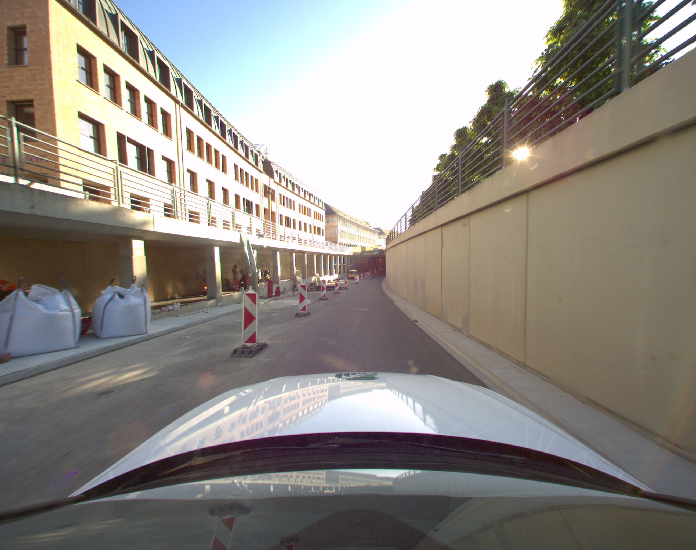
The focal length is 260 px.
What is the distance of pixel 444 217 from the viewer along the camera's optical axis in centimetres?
719

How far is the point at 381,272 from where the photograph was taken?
242ft

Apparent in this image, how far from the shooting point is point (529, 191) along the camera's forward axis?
374cm

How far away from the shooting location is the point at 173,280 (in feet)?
48.0

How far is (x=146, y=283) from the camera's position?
7.85 metres

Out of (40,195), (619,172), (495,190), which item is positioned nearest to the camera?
(619,172)

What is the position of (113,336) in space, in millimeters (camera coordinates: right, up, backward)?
(-5613, -1449, -6120)

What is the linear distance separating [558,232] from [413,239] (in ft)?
29.0

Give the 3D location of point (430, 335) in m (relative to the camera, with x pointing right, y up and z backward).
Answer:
(1.93, -1.53, -6.48)

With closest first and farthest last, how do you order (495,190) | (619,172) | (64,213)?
1. (619,172)
2. (495,190)
3. (64,213)

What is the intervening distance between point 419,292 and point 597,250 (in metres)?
8.09

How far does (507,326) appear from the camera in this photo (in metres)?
4.35

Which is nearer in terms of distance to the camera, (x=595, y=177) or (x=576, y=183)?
(x=595, y=177)

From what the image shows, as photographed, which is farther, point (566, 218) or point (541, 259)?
point (541, 259)

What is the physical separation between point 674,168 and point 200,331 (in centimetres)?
865

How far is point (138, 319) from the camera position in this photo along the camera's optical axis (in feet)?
20.9

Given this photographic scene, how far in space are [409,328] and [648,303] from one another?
525 cm

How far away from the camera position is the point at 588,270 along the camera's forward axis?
2788 mm

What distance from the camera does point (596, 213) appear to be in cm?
270

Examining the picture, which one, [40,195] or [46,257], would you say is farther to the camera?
[46,257]

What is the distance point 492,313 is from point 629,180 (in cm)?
288

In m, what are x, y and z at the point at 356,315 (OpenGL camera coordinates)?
(0.12, -1.52, -9.49)

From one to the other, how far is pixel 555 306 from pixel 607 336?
69cm
